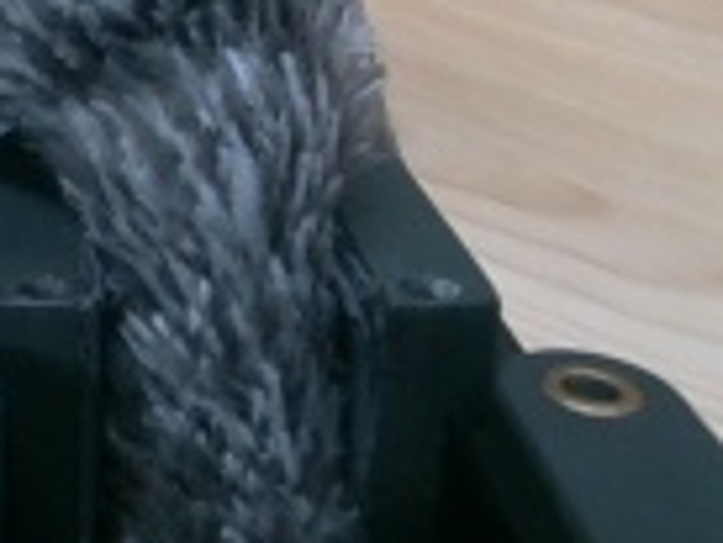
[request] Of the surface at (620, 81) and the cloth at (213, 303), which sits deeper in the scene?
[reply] the surface at (620, 81)
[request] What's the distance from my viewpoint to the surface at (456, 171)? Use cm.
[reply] about 26.9 centimetres
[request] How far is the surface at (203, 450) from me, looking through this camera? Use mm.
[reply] about 81 millimetres
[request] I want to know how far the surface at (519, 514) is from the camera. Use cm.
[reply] about 7.2 centimetres
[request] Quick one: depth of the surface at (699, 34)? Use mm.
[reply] about 281 millimetres
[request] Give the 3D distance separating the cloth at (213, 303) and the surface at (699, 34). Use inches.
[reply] about 8.9 inches
